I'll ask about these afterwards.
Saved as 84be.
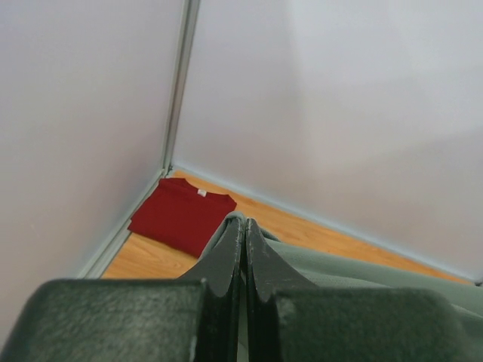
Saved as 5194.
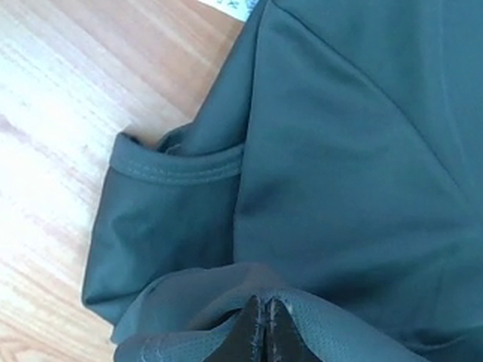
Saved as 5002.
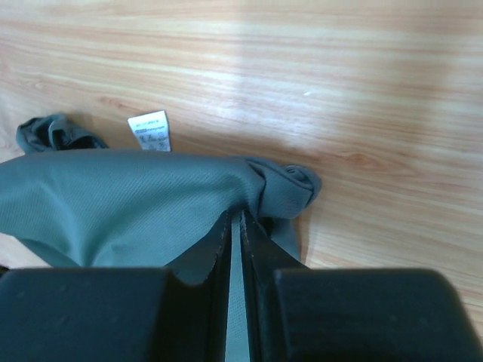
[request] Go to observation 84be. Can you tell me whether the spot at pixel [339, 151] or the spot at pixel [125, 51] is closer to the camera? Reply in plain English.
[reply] The spot at pixel [125, 51] is nearer the lens.
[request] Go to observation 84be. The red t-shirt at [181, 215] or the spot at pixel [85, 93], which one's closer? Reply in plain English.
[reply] The spot at pixel [85, 93] is closer.
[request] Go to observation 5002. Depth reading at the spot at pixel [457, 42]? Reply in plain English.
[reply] The spot at pixel [457, 42] sits about 3.7 in away.
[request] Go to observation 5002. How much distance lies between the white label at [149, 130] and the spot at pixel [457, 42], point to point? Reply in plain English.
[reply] About 5.9 in.
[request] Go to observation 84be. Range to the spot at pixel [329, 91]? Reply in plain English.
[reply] About 30.0 in.
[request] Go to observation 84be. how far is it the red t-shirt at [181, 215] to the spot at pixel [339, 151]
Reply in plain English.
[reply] Roughly 19.2 in in a straight line.
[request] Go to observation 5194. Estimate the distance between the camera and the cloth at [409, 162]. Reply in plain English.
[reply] 10.0 in.
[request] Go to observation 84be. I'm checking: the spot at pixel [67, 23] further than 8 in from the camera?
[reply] Yes.
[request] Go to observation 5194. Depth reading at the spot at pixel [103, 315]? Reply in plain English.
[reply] About 9.6 in from the camera.
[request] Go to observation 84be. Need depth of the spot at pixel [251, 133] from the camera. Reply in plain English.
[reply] I'd estimate 34.8 in.
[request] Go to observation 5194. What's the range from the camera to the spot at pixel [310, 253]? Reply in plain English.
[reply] Depth: 10.0 in.
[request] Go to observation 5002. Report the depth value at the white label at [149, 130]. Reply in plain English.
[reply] Roughly 6.9 in from the viewpoint.
